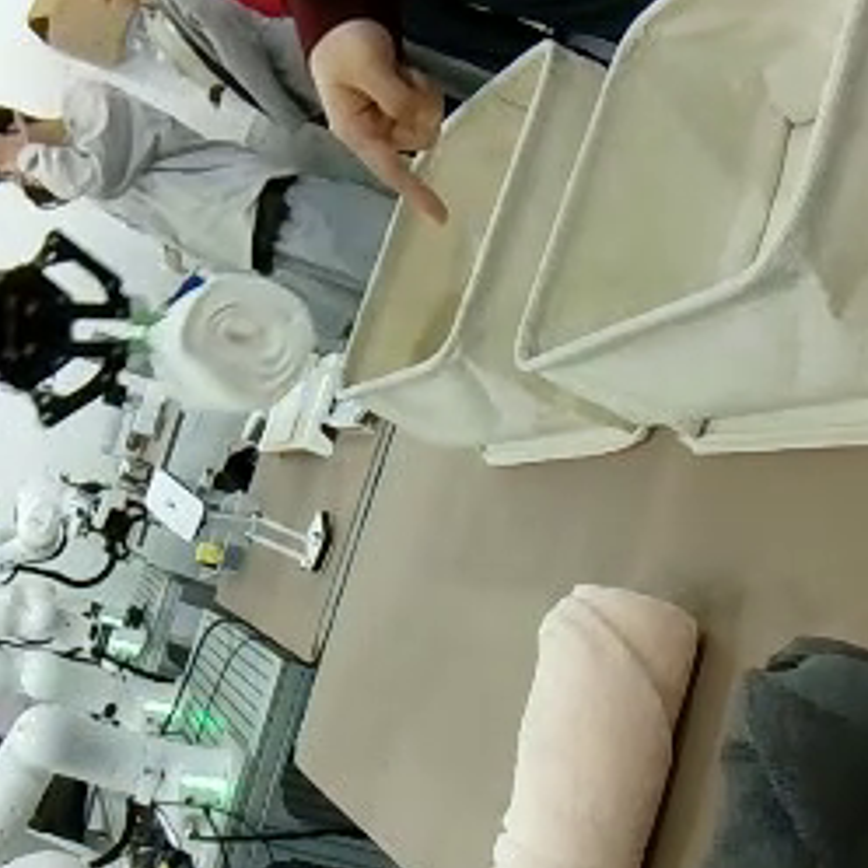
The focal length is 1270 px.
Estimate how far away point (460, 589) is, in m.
0.992
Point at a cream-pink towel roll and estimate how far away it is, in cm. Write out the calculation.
Location: (610, 673)
Edge pixels: (511, 788), (654, 824)
Size in pixels = √((654 - 511)² + (824 - 788)²) = 147 px
Physical size ≈ 7.1 cm
Distance from the camera = focal length · physical size / size in pixels = 1270 · 7.1 / 147 = 61.3 cm
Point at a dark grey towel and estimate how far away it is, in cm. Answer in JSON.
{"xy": [845, 740], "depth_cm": 41.9}
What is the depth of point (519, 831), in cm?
60.8
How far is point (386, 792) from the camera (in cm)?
99.4
